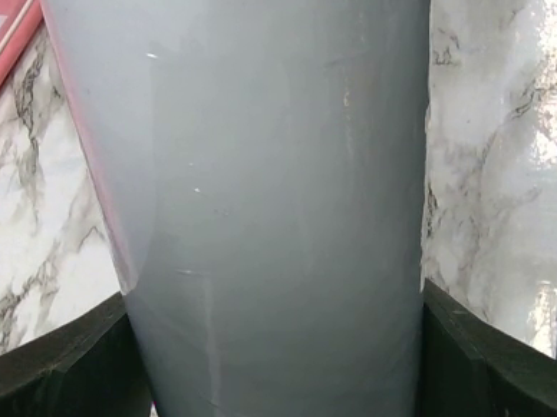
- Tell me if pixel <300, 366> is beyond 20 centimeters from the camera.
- No.
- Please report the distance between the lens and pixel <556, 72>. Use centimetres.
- 27.4 centimeters.
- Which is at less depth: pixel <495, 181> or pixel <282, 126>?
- Pixel <282, 126>.
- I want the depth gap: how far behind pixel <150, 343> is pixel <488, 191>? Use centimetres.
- 17.0 centimeters.
